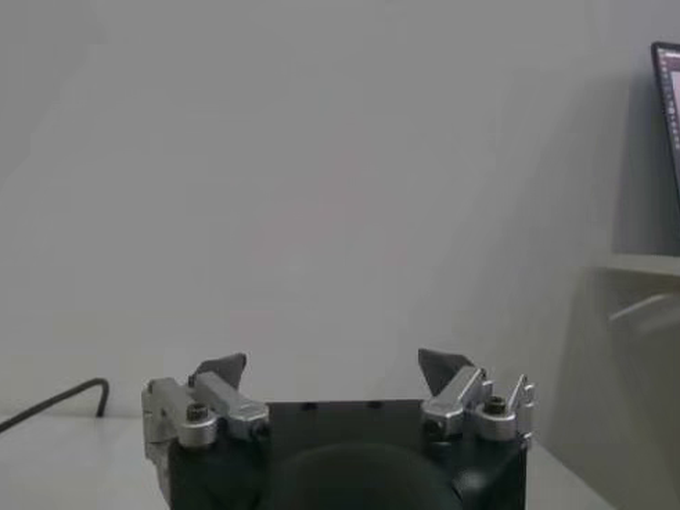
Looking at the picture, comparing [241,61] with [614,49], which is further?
[614,49]

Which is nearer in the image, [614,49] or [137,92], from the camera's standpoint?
[137,92]

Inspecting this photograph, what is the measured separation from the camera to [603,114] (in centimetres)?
57.6

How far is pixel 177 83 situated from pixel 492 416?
487 millimetres

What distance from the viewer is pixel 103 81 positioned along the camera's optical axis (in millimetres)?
492

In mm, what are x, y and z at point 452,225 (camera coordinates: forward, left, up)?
(553, -134, 35)

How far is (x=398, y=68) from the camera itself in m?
0.54

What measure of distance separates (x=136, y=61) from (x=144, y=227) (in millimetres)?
183

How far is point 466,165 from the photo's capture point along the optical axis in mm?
554

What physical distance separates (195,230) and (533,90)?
436 mm

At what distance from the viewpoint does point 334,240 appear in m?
0.53

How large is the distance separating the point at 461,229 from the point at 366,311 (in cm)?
15.1

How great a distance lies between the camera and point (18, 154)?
0.48 meters

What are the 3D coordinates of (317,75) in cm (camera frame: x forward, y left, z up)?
(52.5, 2.6, 20.5)

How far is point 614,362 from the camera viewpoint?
58.4cm

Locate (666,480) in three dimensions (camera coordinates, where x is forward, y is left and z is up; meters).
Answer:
(0.592, -0.419, -0.289)

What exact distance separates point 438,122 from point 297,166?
0.18 meters

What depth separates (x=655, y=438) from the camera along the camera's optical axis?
0.59 metres

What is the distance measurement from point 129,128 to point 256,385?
1.064ft

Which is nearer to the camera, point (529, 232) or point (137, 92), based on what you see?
point (137, 92)

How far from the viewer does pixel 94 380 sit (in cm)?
47.3
